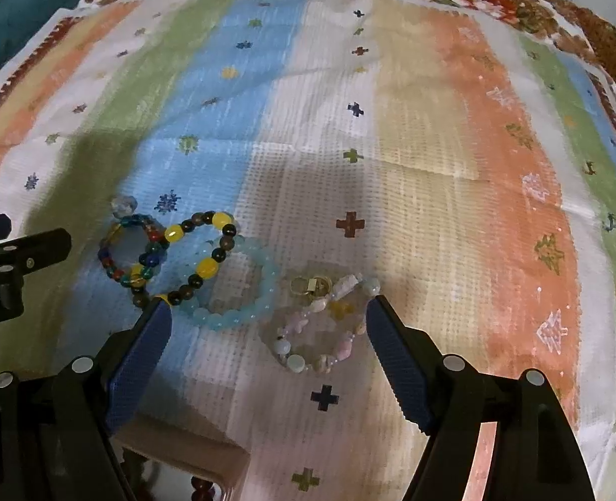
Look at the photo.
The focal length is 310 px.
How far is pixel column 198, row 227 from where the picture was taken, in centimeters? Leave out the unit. 21.4
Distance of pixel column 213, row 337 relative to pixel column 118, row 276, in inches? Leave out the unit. 3.4
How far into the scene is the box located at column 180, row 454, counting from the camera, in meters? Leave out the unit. 0.114
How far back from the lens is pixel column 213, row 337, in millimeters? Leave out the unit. 184
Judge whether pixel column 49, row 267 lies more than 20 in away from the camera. Nope.
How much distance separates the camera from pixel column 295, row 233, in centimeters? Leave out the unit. 21.1
